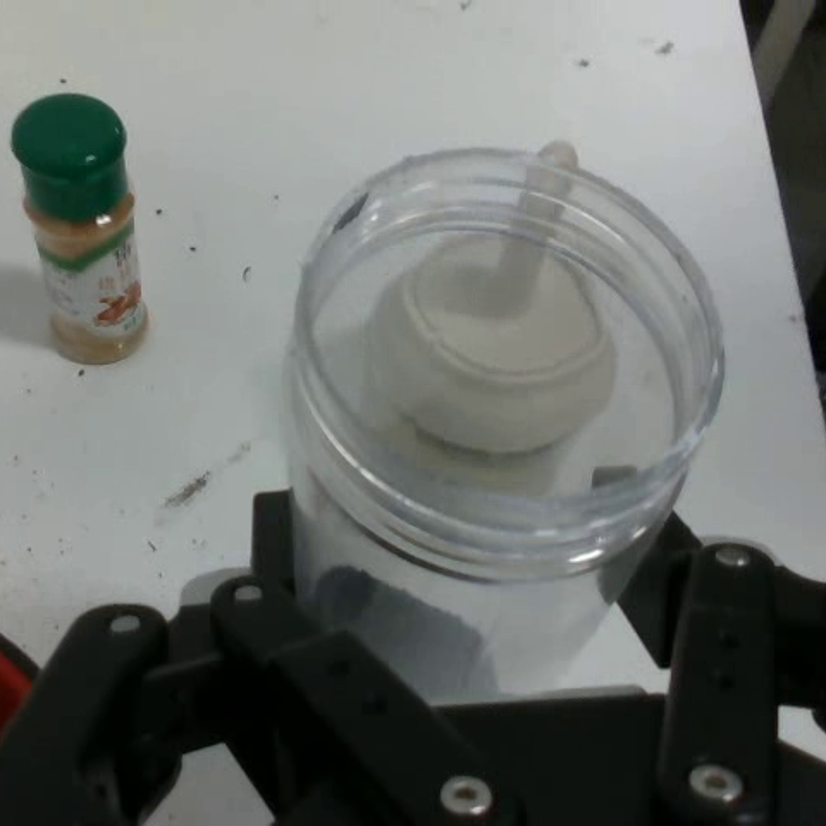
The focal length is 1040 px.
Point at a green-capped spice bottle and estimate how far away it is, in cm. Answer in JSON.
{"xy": [66, 136], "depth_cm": 32.9}
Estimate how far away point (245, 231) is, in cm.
44.8
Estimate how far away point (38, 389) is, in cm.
39.7
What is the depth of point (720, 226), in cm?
46.4
